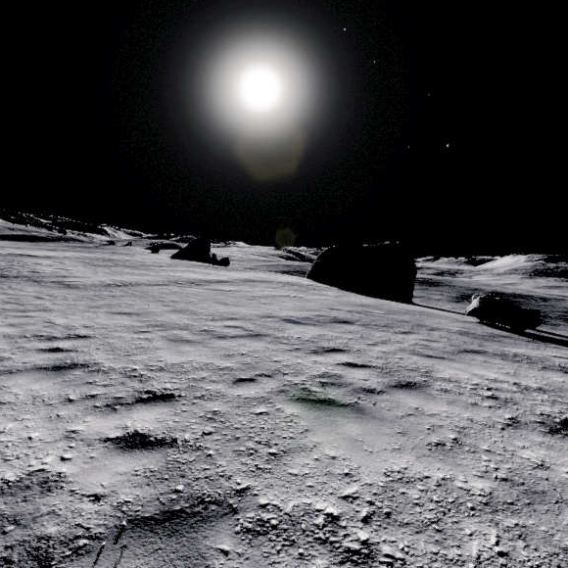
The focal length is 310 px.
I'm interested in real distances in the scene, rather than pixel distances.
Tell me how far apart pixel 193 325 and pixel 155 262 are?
3282 centimetres

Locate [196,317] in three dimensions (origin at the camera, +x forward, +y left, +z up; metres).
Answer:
(10.14, 2.79, -1.09)

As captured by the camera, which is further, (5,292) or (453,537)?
(5,292)

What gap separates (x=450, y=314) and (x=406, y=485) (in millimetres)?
15863

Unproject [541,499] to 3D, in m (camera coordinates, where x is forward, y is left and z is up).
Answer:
(2.83, -2.35, -1.97)

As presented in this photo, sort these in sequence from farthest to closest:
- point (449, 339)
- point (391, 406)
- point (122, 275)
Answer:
point (122, 275)
point (449, 339)
point (391, 406)

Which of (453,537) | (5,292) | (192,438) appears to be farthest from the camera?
(5,292)

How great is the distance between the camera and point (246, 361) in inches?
240

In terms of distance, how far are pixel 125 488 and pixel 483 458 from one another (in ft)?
11.7

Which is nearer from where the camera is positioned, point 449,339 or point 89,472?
point 89,472

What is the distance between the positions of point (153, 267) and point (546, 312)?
69.7 meters

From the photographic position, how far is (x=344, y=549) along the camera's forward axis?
7.33 feet

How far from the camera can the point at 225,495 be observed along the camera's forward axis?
2676mm

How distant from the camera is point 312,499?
268cm

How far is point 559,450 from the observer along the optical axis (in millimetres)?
3644

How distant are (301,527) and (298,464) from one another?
28.3 inches

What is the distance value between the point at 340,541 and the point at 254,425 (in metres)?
1.67

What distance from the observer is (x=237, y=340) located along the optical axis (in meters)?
7.72

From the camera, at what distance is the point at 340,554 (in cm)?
220

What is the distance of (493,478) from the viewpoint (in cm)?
309

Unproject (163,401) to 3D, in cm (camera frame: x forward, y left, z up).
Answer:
(428, 162, -158)

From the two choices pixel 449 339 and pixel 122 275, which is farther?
pixel 122 275

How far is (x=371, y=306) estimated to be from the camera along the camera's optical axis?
16002 mm
